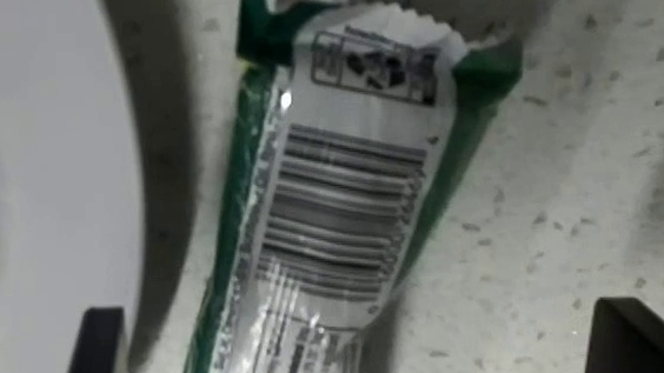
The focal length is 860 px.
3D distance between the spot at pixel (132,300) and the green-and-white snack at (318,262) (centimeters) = 4.2
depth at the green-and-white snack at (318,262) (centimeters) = 16.2
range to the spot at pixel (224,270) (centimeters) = 16.7
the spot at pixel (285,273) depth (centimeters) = 16.3
